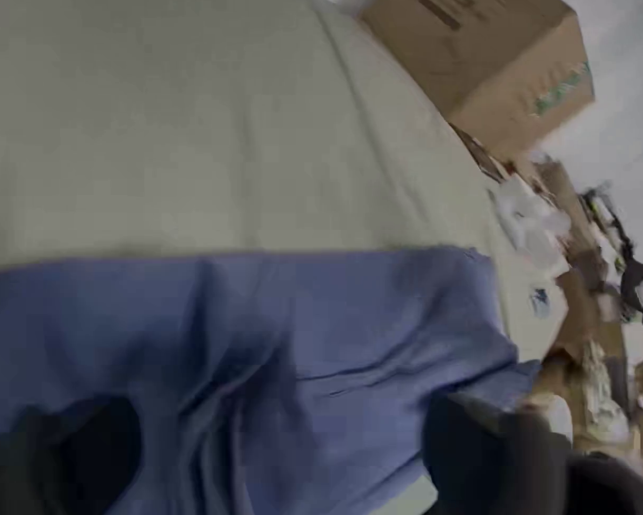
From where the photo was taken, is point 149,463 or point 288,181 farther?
point 288,181

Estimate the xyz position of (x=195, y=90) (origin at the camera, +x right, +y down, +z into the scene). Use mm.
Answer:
(-101, -142, 211)

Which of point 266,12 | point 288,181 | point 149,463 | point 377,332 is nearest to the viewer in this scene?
point 149,463

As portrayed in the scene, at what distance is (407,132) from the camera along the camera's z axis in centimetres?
43.8

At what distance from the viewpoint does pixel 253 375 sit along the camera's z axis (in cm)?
13.8

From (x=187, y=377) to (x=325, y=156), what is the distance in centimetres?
21.8

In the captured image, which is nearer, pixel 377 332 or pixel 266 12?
pixel 377 332

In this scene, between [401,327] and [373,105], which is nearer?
[401,327]

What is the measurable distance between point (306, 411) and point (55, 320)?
0.130 m

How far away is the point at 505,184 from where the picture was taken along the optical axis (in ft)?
2.406

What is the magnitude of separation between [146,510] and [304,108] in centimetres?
34.2

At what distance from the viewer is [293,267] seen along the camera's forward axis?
0.181 meters

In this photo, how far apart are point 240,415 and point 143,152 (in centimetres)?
16.5

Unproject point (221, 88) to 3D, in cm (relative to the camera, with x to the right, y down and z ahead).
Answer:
(-8.4, -15.3, 23.1)

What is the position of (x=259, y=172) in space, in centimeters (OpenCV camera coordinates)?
(-4.4, -6.3, 21.0)

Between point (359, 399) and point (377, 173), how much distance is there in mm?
230

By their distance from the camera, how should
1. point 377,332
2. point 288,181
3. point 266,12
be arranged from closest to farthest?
point 377,332 → point 288,181 → point 266,12

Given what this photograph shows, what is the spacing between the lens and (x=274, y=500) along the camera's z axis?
11.3 cm

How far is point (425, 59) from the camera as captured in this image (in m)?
0.721

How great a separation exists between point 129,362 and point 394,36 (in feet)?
3.537

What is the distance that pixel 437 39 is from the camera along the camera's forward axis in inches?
26.78

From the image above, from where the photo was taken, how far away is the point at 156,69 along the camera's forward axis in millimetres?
197

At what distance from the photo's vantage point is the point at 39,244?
0.102m
